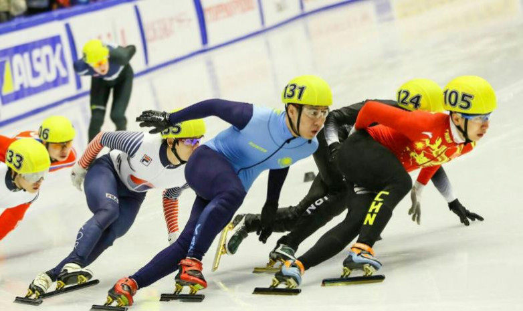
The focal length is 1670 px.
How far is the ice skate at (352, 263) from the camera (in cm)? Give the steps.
Edges: (321, 281), (385, 277)
Actual size ≈ 33.3 cm
Size in pixels = √((385 - 321)² + (281 - 277)²) = 64 px
Distance = focal length · actual size / size in pixels = 1670 · 33.3 / 64 = 868.9 cm
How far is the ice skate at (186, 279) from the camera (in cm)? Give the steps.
Edges: (160, 296), (204, 296)
Actual size ≈ 23.5 cm
Size in pixels = 204 - 160 = 44 px
Distance = focal length · actual size / size in pixels = 1670 · 23.5 / 44 = 891.9 cm
